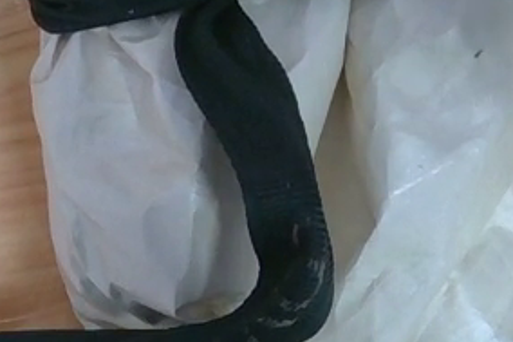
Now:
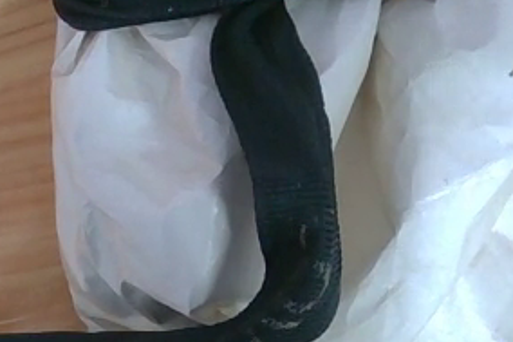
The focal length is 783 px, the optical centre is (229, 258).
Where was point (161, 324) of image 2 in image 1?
[154, 323]
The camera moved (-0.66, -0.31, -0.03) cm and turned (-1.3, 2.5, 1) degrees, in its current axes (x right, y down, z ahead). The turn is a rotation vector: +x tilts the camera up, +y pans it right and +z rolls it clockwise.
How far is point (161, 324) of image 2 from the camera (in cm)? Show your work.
In image 1: (154, 323)
Lens distortion: small
With the camera's turn undone = (154, 323) rotated by (1.3, -2.5, -1) degrees = (121, 307)
Disparity in x = 121 - 161 = -40 px
Pixels from centre = 121 - 229 = -108 px
Depth = (focal length · move right - pixels from centre · move ahead) / disparity = (783 · (-0.66) - (-108) · (-0.03)) / (-40) = (-516.78 - 3.24) / (-40) = -520.02 / (-40) = 13.0 cm
